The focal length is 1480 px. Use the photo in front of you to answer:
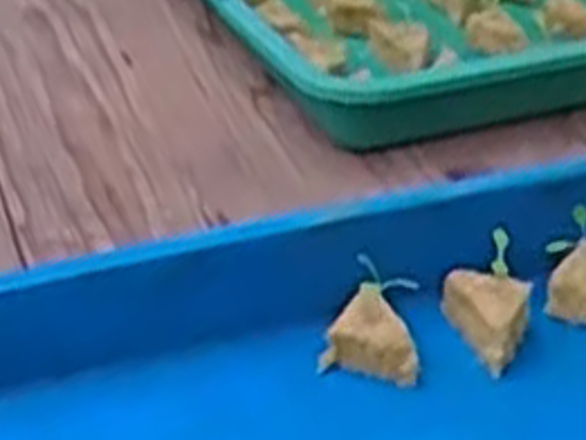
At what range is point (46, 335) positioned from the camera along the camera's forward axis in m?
0.557

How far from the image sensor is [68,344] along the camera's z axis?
22.06 inches

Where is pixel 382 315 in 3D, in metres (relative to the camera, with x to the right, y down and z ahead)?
(0.033, 0.036, 0.555)

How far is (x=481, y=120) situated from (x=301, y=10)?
146 mm

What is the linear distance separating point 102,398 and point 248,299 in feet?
0.221

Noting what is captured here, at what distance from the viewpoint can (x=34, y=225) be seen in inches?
26.04

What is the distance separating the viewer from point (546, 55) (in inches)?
27.98

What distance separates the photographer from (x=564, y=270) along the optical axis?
58.7 centimetres

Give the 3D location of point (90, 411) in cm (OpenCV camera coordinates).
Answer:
(-7.5, 7.1, 55.3)

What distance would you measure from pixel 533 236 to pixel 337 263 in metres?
0.076

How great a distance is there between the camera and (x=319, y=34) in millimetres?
799

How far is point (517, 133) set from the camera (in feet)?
2.374

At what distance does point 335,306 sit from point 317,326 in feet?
0.034

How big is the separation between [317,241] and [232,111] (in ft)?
0.584

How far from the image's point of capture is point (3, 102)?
759 millimetres

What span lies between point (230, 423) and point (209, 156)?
191 mm

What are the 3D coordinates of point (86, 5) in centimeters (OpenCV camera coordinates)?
(-11.9, -12.4, 85.4)

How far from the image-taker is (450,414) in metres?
0.542

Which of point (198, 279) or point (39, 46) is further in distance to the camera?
point (39, 46)

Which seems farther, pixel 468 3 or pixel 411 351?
pixel 468 3

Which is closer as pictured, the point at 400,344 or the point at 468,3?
the point at 400,344
